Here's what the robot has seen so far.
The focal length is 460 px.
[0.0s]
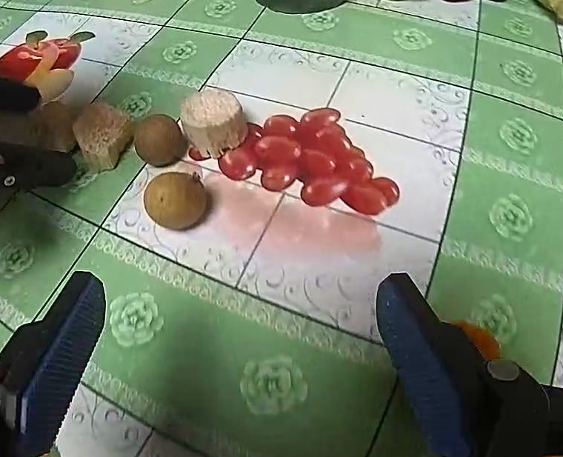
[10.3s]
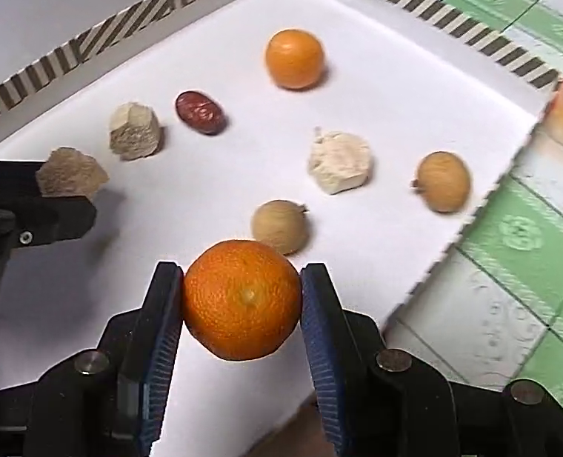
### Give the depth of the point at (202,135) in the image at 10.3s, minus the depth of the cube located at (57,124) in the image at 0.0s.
3.7 centimetres

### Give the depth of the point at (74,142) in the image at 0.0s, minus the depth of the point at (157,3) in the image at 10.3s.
-4.5 centimetres

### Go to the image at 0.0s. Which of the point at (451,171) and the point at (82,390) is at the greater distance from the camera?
the point at (451,171)

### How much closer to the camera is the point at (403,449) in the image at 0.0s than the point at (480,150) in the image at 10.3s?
9.5 centimetres

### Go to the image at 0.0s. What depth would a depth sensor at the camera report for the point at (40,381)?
approximately 7.5 centimetres

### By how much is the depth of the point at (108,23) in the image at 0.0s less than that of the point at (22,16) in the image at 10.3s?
158.5 centimetres

